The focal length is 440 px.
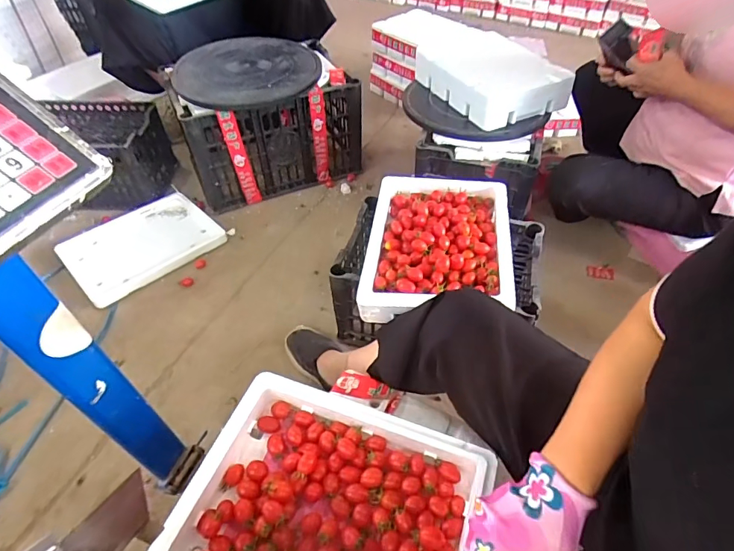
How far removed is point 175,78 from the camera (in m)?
1.12

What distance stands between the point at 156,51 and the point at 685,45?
134.7 cm

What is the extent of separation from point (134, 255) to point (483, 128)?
3.009 feet

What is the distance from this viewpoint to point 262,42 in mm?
1227

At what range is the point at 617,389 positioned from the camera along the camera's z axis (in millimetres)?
391

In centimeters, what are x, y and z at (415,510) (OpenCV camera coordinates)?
(6.0, 28.5, 53.1)

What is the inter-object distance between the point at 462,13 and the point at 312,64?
4.745ft

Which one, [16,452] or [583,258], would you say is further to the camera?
[583,258]

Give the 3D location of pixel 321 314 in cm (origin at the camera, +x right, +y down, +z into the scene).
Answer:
(-10.4, 9.2, 104.4)

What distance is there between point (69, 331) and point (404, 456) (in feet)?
1.36

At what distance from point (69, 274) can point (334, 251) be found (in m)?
0.63

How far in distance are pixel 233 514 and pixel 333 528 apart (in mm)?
123

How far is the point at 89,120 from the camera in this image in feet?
4.11

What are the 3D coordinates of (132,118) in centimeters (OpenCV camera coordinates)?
(-64.7, -43.6, 125.1)

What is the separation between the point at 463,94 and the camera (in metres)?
1.04

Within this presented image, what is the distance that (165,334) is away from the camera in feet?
3.28

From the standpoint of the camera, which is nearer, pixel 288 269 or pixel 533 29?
pixel 288 269

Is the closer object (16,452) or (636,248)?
(16,452)

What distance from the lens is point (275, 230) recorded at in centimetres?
120.9

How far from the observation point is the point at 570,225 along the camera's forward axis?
122.5 cm

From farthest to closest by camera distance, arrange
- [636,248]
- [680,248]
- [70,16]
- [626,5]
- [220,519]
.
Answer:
[626,5] → [70,16] → [636,248] → [680,248] → [220,519]

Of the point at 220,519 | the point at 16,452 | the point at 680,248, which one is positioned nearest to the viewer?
the point at 220,519

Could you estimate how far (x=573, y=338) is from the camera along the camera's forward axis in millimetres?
957
